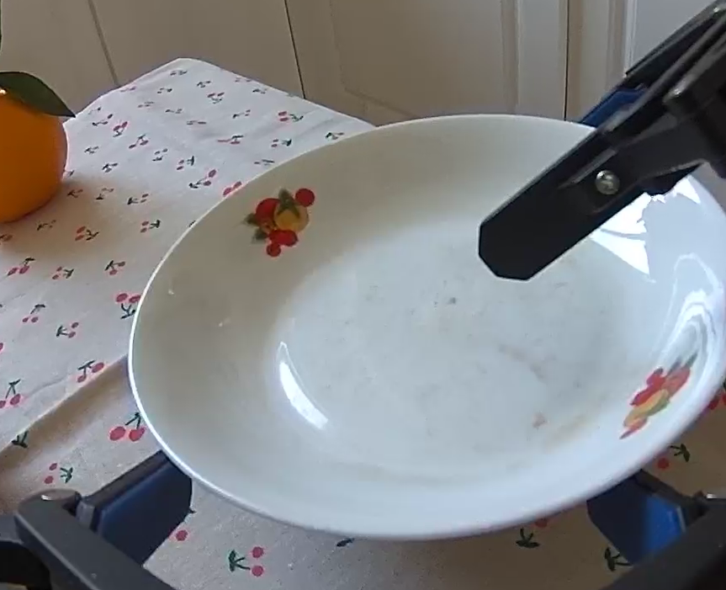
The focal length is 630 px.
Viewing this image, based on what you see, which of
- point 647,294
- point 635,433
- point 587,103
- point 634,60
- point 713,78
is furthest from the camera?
point 587,103

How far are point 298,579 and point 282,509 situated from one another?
0.071 m

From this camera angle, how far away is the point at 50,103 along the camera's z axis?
33.2cm

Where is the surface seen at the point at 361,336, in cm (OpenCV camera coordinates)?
(-0.1, 1.2, 19.0)

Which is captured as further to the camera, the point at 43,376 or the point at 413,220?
the point at 43,376

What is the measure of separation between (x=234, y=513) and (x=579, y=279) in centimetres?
13.5

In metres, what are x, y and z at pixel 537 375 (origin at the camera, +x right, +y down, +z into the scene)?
(0.049, 0.023, 0.170)

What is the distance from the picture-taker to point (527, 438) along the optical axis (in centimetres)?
15.6

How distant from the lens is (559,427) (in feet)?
0.512

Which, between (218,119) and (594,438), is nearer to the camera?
(594,438)

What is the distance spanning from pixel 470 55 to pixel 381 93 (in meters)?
0.263

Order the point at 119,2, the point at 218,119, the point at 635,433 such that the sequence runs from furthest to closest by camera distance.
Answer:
the point at 119,2 → the point at 218,119 → the point at 635,433

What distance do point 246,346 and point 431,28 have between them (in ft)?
2.795

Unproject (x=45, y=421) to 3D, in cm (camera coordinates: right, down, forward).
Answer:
(-13.0, 5.0, 22.9)

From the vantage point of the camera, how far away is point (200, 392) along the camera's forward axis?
164 millimetres

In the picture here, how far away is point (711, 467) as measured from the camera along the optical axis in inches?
6.99

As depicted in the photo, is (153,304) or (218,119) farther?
(218,119)

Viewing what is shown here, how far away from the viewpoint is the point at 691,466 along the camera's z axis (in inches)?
7.06

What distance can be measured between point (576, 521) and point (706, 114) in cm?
12.8

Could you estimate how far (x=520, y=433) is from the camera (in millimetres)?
158

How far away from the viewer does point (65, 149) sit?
0.360 meters

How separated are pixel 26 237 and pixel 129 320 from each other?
0.126m

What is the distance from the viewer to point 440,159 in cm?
23.1
